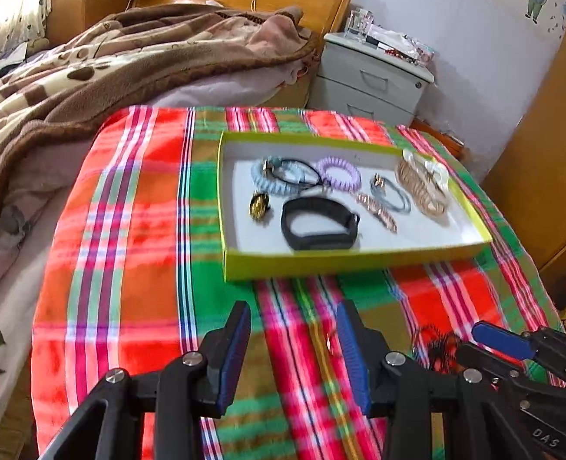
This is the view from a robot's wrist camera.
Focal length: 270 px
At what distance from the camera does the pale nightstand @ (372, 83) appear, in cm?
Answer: About 78.7cm.
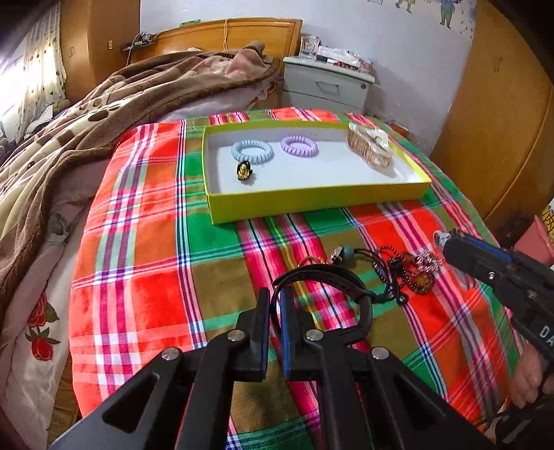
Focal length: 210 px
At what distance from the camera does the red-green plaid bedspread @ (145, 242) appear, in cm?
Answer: About 16.3cm.
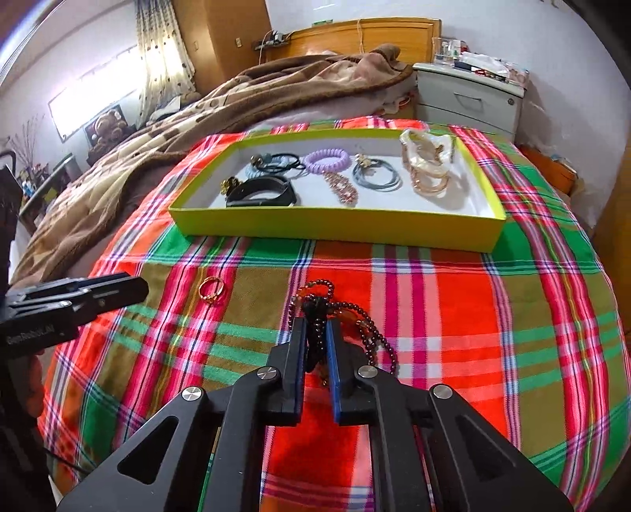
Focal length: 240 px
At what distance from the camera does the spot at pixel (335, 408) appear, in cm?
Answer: About 6.7cm.
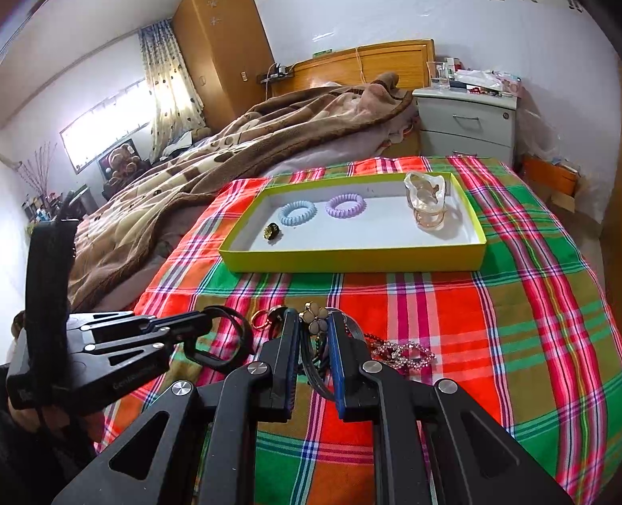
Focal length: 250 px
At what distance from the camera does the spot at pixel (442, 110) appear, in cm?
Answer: About 68.9cm.
